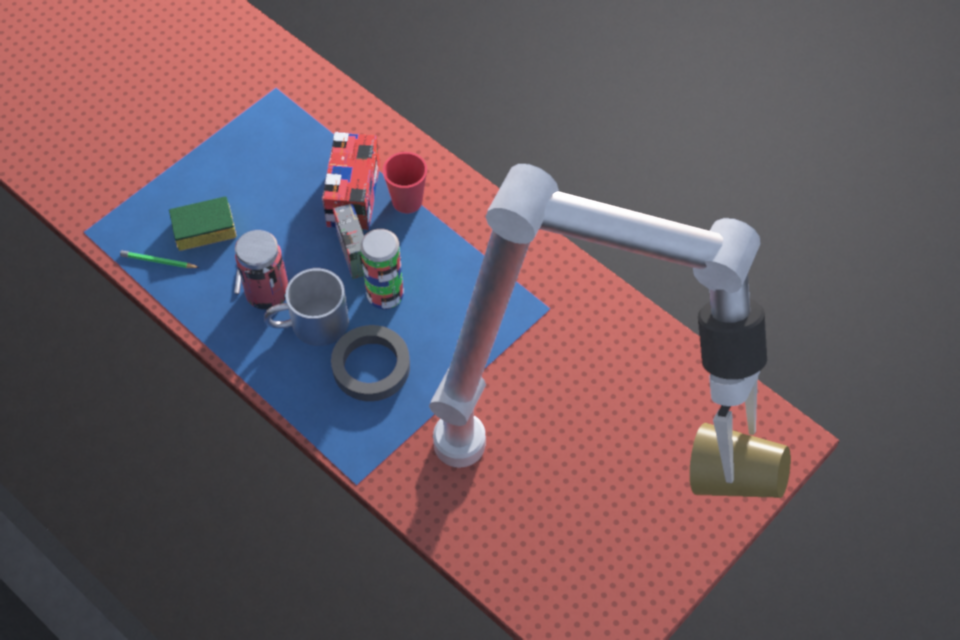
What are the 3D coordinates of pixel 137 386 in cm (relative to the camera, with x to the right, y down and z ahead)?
(-71.1, 13.8, 300.5)

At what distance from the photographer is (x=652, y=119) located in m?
3.355

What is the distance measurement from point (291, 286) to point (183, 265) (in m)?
0.198

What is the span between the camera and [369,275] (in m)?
2.010

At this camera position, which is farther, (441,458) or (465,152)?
(465,152)

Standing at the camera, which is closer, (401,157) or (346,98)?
(401,157)

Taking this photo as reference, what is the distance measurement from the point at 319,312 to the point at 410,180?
254mm

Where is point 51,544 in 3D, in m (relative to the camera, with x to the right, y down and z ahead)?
(-0.440, 0.230, 1.485)

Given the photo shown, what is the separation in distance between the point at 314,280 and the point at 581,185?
1322mm

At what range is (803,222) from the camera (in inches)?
126.19

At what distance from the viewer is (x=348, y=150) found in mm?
2138

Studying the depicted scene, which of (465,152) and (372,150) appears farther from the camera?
(465,152)

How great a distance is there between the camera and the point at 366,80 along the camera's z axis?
342.0cm

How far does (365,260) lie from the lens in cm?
198.2

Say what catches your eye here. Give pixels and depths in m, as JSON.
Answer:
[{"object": "mug", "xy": [314, 308], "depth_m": 2.079}]

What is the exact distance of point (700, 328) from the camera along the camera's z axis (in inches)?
60.99

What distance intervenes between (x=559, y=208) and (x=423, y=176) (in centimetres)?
71.1

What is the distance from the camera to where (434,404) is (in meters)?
1.829
